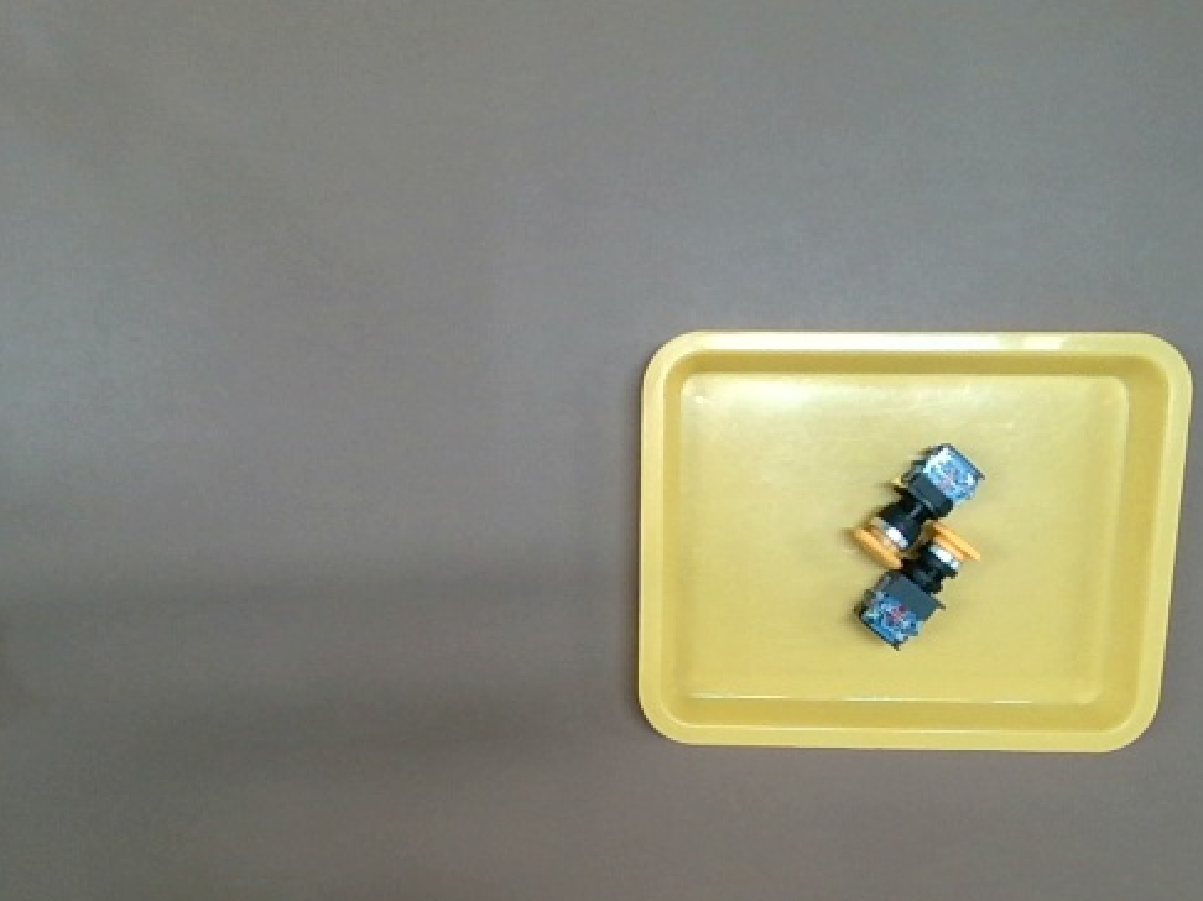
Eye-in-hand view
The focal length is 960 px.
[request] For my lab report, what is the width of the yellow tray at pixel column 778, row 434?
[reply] Maybe 334 millimeters.
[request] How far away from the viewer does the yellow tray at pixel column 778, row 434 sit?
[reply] I'd estimate 621 millimeters.
